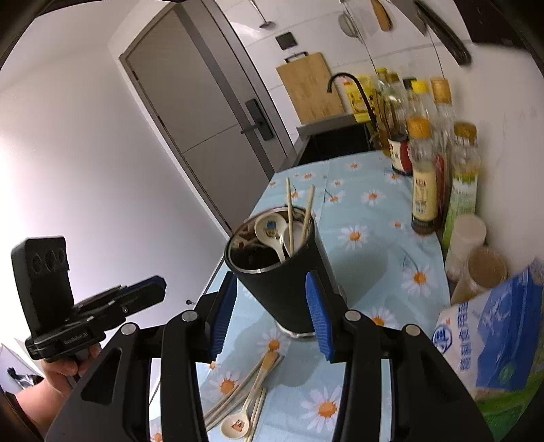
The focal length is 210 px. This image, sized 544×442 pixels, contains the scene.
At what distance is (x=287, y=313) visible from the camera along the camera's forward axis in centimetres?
23.5

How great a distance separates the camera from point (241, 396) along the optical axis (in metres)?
0.228

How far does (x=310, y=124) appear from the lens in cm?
104.4

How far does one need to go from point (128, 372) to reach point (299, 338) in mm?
275

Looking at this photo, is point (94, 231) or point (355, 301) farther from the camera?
point (94, 231)

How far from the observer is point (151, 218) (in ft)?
4.441

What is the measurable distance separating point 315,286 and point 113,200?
1.455 metres

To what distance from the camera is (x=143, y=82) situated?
1.086 meters

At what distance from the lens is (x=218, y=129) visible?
127.7 centimetres

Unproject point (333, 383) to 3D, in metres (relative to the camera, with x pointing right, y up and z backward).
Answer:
(0.081, -0.201, -0.201)

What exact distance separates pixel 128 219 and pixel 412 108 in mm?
1538

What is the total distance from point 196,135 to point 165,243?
0.831m

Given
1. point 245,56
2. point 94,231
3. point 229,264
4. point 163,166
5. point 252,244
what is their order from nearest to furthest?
point 229,264, point 252,244, point 245,56, point 94,231, point 163,166

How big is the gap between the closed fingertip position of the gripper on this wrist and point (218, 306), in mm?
48

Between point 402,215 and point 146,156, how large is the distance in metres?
1.626

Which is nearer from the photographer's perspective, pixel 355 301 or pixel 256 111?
pixel 355 301

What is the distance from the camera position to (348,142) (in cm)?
97.5

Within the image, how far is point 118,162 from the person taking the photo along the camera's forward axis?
1.118 meters

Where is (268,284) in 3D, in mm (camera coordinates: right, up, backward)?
(-2, -57, -196)

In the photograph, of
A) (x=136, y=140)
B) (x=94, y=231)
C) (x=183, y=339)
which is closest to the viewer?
(x=183, y=339)

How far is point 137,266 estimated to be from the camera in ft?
3.952

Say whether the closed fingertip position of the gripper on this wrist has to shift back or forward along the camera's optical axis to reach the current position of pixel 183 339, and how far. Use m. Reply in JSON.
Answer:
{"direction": "back", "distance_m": 0.066}

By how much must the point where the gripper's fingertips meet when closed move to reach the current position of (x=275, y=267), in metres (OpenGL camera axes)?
(0.004, -0.001, -0.054)

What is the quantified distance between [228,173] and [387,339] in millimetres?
1551

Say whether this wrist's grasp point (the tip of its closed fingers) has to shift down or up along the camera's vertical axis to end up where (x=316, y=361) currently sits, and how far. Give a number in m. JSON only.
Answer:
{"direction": "down", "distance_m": 0.149}

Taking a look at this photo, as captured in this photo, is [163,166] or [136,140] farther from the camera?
[163,166]

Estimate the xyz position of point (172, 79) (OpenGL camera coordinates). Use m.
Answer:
(-0.670, 1.009, -1.057)
